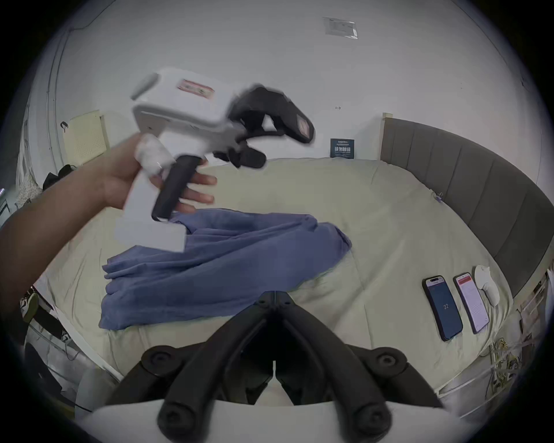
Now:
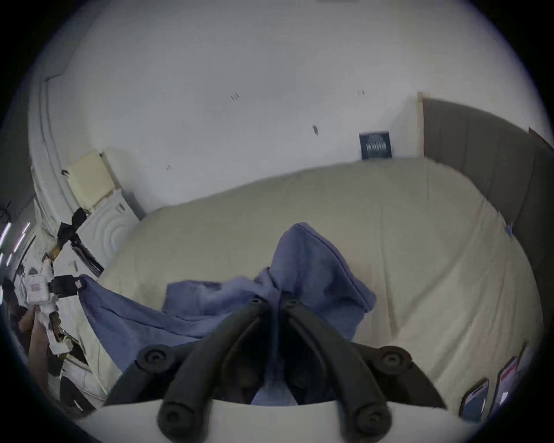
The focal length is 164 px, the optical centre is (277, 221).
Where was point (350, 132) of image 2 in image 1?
[324, 136]
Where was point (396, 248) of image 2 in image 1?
[344, 197]
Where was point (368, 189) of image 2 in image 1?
[330, 171]
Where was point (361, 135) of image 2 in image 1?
[332, 139]
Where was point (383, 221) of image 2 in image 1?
[337, 186]
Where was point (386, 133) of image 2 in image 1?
[352, 140]
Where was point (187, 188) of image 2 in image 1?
hidden
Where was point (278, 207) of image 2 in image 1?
[262, 175]
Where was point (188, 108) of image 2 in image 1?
hidden
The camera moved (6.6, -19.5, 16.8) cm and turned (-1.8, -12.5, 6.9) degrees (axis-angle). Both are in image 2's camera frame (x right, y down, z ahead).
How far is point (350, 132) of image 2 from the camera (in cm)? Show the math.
Same point in image 1: (324, 136)
Lens distortion: too large to triangulate
Estimated depth: about 70.3 cm
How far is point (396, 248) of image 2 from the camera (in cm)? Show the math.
Same point in image 1: (344, 197)
Lens distortion: too large to triangulate
Estimated depth: about 30.0 cm
